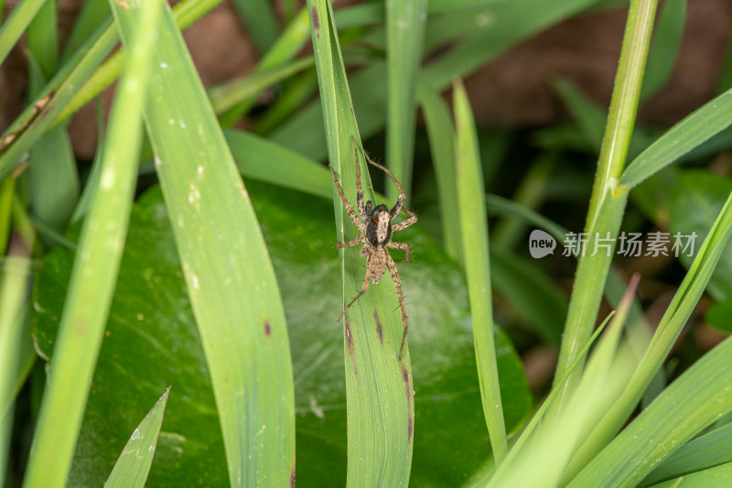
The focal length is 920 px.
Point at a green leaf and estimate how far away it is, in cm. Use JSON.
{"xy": [478, 265], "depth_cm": 9.4}
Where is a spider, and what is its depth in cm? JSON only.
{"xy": [376, 235], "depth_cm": 10.5}
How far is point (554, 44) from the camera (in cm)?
15.5
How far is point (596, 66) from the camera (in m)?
0.16
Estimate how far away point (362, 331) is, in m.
0.08
